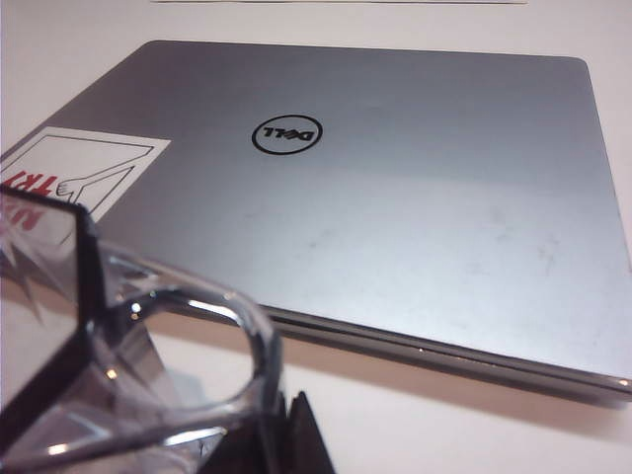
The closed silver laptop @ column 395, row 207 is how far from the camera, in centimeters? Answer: Estimated at 20.3cm.
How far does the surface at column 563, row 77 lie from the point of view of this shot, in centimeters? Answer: The depth is 27.0cm.
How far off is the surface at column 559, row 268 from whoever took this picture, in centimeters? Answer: About 17.2cm from the camera.
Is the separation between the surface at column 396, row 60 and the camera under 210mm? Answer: No.
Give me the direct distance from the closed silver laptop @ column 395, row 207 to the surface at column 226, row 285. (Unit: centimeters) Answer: Estimated: 8.2cm.
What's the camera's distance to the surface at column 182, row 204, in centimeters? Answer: Close to 21.6cm.
